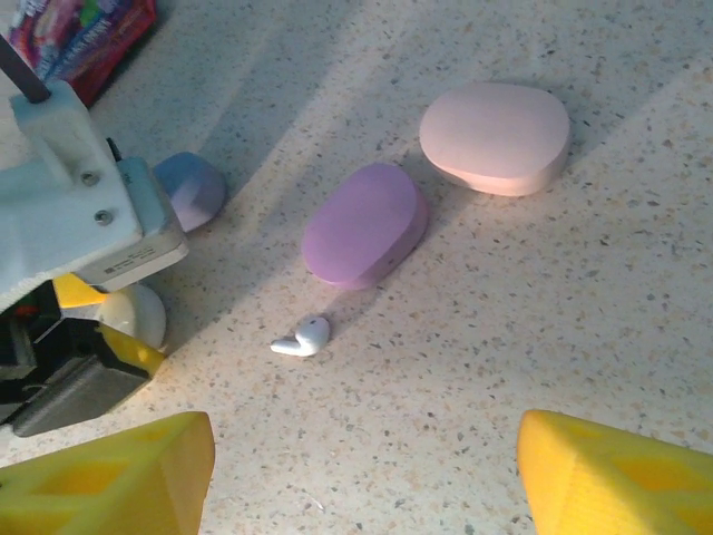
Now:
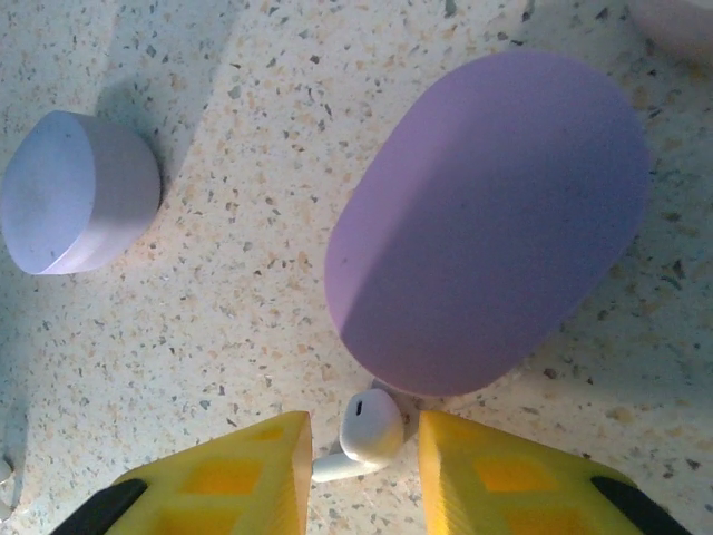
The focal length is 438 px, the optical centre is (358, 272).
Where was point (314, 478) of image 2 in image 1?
[272, 352]
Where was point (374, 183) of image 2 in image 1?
[331, 200]
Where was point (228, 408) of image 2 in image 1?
[231, 321]
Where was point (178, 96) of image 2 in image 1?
[247, 159]
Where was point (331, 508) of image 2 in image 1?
[277, 373]
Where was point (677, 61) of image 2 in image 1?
[449, 182]
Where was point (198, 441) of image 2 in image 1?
[205, 342]
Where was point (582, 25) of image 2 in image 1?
[422, 163]
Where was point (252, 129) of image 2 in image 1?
[282, 180]
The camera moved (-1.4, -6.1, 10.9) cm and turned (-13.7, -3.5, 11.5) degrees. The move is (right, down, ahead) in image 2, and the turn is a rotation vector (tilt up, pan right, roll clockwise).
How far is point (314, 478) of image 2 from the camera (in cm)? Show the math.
Match in image 1: (272, 352)
Lens distortion: small
Corrected for the turn = (272, 352) rotated by (13.7, 3.5, -11.5) degrees = (308, 259)
Disparity in y = 259 - 478 = -219 px
Pixels from centre = 259 - 272 = -13 px
Depth = (focal length · move down - pixels from centre · move ahead) / disparity = (438 · (-6.1) - (-13) · 10.9) / (-219) = (-2671.8 - (-141.7)) / (-219) = -2530.1 / (-219) = 11.6 cm
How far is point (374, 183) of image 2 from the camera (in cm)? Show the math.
Match in image 1: (331, 200)
Lens distortion: small
Corrected for the turn = (331, 200) rotated by (13.7, 3.5, -11.5) degrees = (331, 92)
Disparity in y = 92 - 183 = -91 px
Pixels from centre = 92 - 272 = -180 px
Depth = (focal length · move down - pixels from centre · move ahead) / disparity = (438 · (-6.1) - (-180) · 10.9) / (-91) = (-2671.8 - (-1962)) / (-91) = -709.8 / (-91) = 7.8 cm
